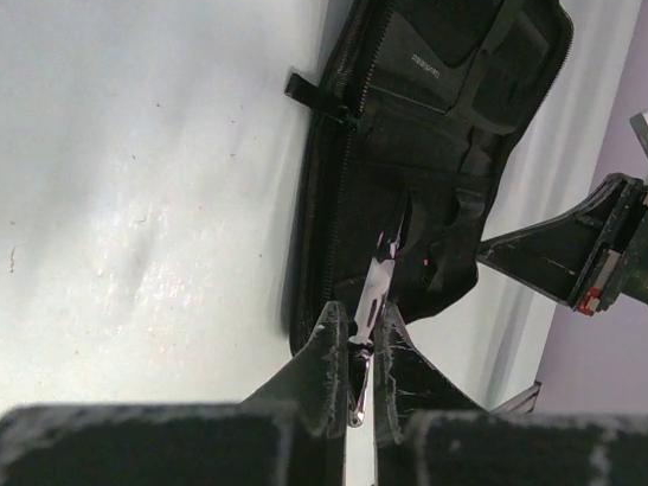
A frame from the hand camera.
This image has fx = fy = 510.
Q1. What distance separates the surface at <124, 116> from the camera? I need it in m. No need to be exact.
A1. 0.14 m.

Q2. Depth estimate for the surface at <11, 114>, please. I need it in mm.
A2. 119 mm.

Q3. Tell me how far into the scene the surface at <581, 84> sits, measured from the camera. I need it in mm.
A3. 554 mm.

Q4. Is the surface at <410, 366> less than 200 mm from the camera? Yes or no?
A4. Yes.

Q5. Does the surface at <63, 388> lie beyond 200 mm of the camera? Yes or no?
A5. No.

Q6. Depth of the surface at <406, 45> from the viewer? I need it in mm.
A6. 220 mm.

